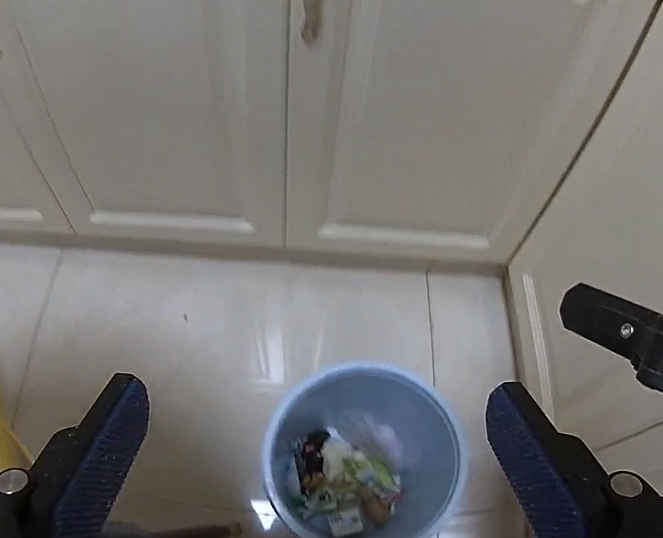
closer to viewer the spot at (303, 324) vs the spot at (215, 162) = the spot at (215, 162)
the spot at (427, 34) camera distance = 53 centimetres
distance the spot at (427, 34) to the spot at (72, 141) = 53 centimetres
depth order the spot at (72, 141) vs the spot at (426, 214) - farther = the spot at (426, 214)
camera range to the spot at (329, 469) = 73 centimetres
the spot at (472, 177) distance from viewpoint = 74 centimetres
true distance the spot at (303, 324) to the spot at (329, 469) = 29 centimetres
